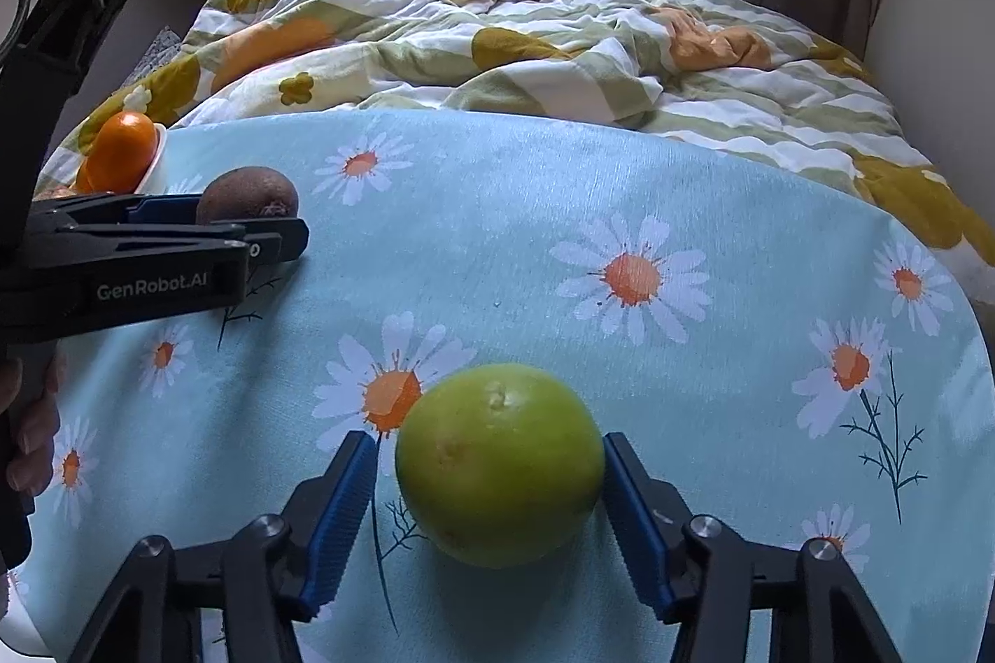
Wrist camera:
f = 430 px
(1) If you listed the objects in the order a Hebrew reader scans a line, which comes last, the green round fruit at pixel 499,454 or the kiwi?
Solution: the kiwi
(2) In a Ken Burns effect going from the kiwi to the green round fruit at pixel 499,454, does the view drift left or right?
Solution: right
